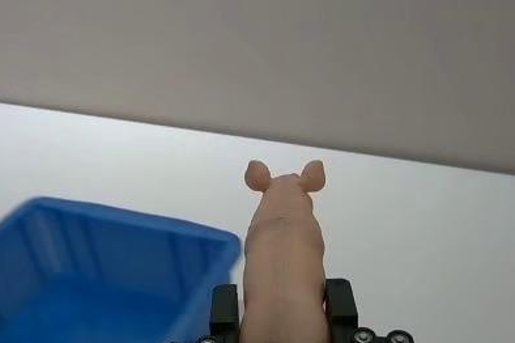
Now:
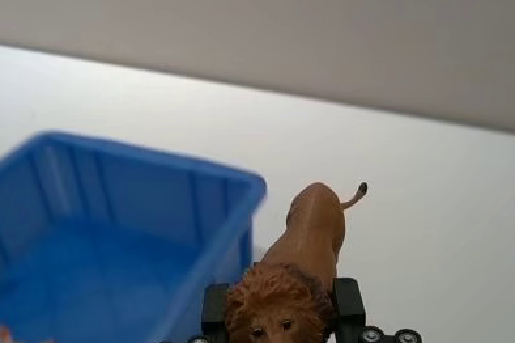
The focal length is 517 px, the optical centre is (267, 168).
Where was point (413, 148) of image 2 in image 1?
[393, 192]
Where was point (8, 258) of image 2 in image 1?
[1, 322]
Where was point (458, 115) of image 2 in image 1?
[437, 156]
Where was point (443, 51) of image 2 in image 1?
[417, 96]
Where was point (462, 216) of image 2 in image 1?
[438, 260]
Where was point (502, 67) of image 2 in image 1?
[474, 109]
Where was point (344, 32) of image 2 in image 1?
[321, 81]
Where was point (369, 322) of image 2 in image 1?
out of view
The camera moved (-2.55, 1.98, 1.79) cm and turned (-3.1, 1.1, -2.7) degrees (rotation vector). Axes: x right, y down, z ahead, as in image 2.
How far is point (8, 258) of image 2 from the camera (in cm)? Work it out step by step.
Same point in image 1: (1, 322)
Lens distortion: small
Corrected for the turn = (1, 322) rotated by (3.1, -1.1, 2.7) degrees = (-14, 281)
Disparity in y = 281 - 258 = 23 px
Pixels from centre = 281 - 168 = 113 px
Depth = (focal length * move down - pixels from centre * move ahead) / disparity = (517 * 1.98 - 113 * 1.79) / 23 = (1023.66 - 202.27) / 23 = 821.39 / 23 = 35.7 cm
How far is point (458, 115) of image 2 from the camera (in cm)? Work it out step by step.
Same point in image 1: (437, 156)
Lens distortion: small
Corrected for the turn = (437, 156) rotated by (3.1, -1.1, 2.7) degrees = (427, 136)
Disparity in x = 427 - 458 = -31 px
Pixels from centre = 427 - 267 = 160 px
Depth = (focal length * move right - pixels from centre * move ahead) / disparity = (517 * (-2.55) - 160 * 1.79) / (-31) = (-1318.35 - 286.4) / (-31) = -1604.75 / (-31) = 51.8 cm
